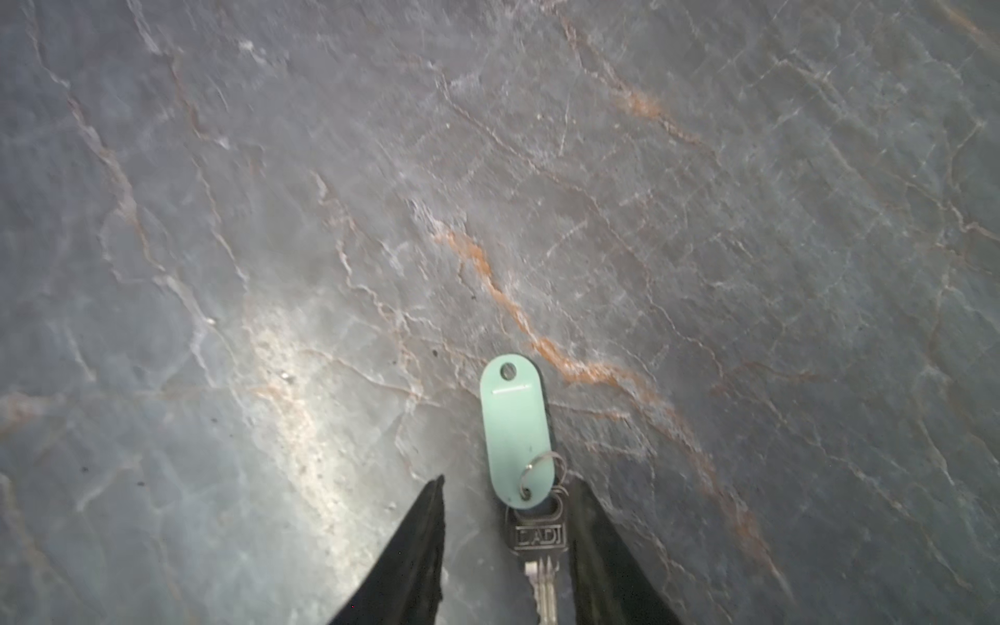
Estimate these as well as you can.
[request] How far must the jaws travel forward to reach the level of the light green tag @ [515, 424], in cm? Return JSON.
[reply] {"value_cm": 3.1}
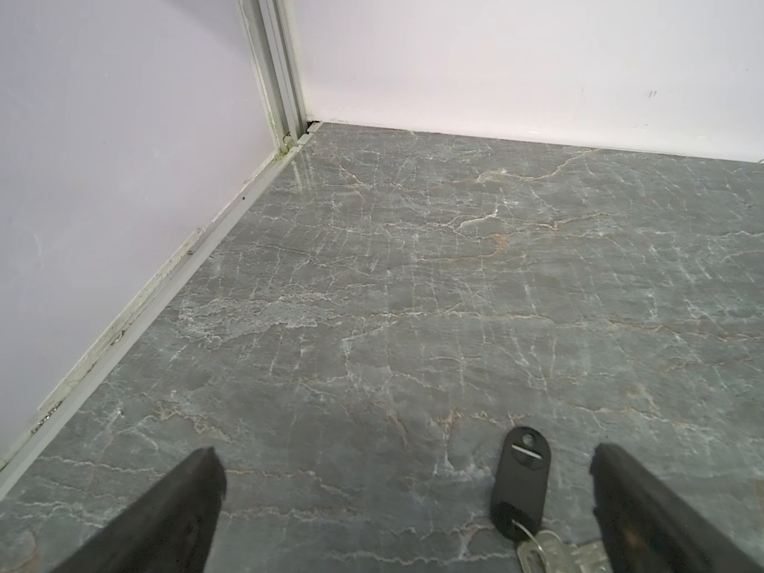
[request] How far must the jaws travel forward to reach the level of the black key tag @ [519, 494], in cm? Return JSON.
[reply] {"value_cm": 4.6}
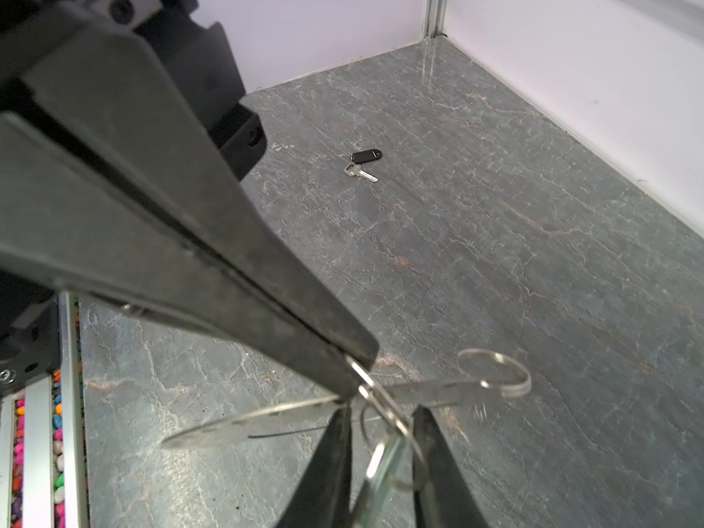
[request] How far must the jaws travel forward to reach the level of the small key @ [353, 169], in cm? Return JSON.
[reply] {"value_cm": 43.0}
